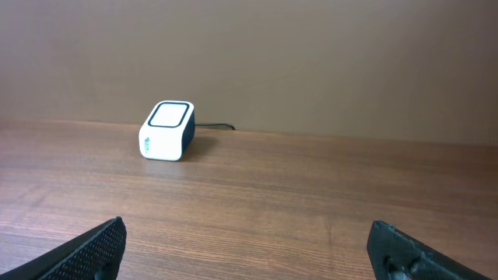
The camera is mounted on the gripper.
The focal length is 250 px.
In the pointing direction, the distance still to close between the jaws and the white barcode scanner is 0.383m.
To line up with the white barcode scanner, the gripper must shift left.
